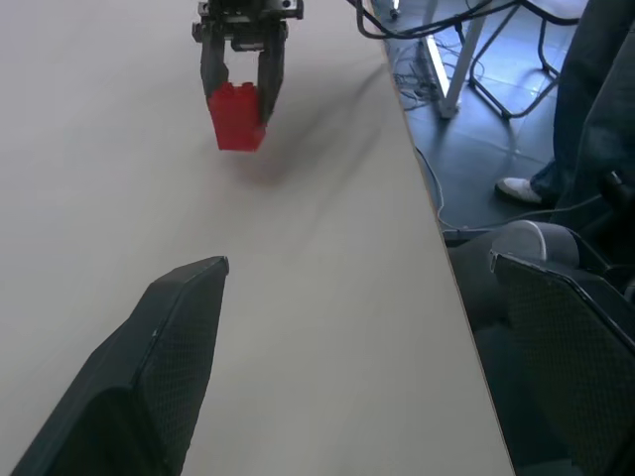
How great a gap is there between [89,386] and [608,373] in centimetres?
8.3

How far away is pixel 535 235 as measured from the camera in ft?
1.390

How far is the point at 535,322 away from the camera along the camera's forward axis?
8.5cm

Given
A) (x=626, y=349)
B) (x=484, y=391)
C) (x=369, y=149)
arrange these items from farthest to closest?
(x=369, y=149), (x=484, y=391), (x=626, y=349)

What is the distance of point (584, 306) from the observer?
0.224ft

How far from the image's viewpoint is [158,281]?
0.079 m

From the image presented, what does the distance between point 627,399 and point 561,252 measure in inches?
16.04

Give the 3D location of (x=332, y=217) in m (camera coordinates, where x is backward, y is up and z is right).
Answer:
(-0.300, 0.017, 0.012)

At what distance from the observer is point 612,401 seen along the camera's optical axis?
0.064m

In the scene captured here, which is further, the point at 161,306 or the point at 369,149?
the point at 369,149

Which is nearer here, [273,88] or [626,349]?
[626,349]

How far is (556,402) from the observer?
78mm

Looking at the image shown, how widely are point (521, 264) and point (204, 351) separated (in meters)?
0.074

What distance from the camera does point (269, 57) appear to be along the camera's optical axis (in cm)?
29.5

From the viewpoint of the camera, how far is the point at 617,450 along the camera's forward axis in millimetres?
62

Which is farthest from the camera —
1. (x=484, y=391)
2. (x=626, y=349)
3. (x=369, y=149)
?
(x=369, y=149)

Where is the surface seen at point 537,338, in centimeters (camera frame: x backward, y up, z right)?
(-8.4, -2.2, 4.8)

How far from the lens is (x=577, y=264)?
41.3cm

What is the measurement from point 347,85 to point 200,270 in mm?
365

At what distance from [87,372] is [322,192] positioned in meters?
0.265

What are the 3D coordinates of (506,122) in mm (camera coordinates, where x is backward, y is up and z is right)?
(-1415, 428, 689)

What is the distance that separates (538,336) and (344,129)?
12.13 inches
